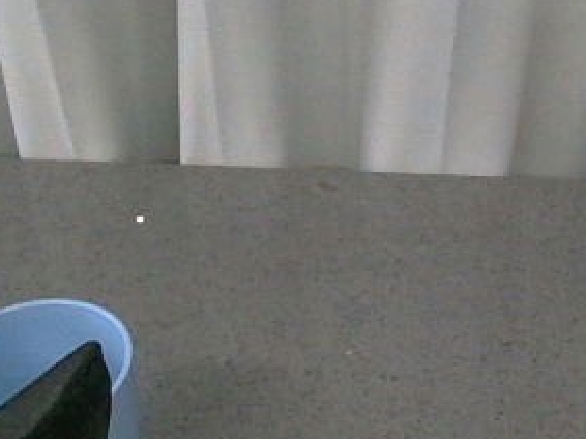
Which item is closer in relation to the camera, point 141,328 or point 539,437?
point 539,437

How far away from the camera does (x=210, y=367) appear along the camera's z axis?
19.26 inches

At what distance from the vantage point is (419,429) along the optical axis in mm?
443

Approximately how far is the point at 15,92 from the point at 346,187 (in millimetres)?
267

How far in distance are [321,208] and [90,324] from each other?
289 millimetres

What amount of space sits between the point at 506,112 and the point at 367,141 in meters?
0.113

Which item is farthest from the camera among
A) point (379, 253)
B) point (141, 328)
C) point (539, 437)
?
point (379, 253)

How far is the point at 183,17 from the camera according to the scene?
60.1cm

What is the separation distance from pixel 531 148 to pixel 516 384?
0.837 feet

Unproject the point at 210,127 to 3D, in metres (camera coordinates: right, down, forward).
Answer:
(-0.063, -0.072, 0.655)

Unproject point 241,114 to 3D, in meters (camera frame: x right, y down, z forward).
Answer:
(-0.039, -0.081, 0.648)

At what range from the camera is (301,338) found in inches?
19.98

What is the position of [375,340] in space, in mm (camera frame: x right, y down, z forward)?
(51, 74, 503)

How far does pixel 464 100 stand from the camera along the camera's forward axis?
0.624m

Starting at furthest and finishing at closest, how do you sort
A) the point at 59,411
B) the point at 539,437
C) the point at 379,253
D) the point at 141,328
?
the point at 379,253, the point at 141,328, the point at 539,437, the point at 59,411

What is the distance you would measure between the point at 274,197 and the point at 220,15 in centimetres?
14.4

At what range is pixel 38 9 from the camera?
1.966ft

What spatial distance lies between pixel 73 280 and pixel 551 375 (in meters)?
0.313

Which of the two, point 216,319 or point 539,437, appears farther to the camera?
point 216,319

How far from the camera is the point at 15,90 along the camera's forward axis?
2.154 feet

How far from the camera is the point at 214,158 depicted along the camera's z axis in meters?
0.677

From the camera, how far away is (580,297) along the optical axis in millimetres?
532

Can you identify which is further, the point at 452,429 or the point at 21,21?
the point at 21,21
